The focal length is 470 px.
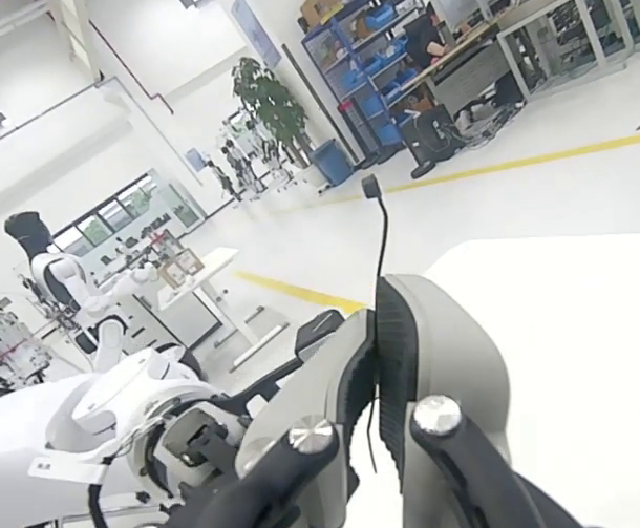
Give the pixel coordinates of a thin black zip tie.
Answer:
(385, 235)

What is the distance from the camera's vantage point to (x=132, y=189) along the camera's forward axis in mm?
6459

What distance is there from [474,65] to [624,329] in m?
3.892

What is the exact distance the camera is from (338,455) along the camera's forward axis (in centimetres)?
8.3

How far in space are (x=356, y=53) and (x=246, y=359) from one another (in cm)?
294.2

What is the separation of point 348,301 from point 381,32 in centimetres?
273.2

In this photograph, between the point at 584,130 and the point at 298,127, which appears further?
the point at 298,127

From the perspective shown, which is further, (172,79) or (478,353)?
(172,79)

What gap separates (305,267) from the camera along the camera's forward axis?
12.327ft

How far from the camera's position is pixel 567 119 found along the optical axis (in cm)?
298.0

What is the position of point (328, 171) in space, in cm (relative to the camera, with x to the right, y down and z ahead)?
(14.1, -94.8, 508.8)

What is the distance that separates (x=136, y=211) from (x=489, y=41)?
470.4 cm

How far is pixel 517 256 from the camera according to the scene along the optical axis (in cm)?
67.8

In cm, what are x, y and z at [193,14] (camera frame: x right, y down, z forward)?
(-155.5, -317.5, 657.4)

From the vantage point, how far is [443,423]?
8.1 centimetres

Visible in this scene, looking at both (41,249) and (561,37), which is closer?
(41,249)

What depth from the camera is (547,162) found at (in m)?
2.655

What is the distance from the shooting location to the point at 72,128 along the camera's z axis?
6.649m
